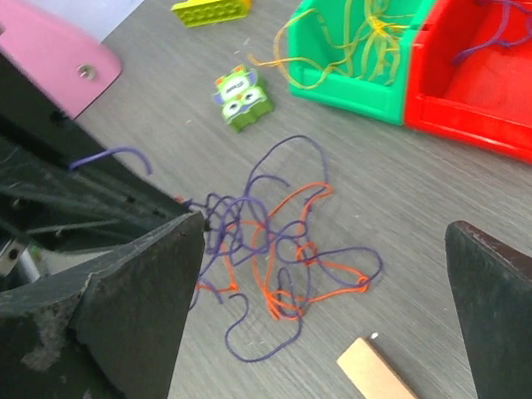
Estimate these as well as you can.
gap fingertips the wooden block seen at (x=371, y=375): 184mm
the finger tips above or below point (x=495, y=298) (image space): above
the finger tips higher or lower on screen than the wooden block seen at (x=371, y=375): higher
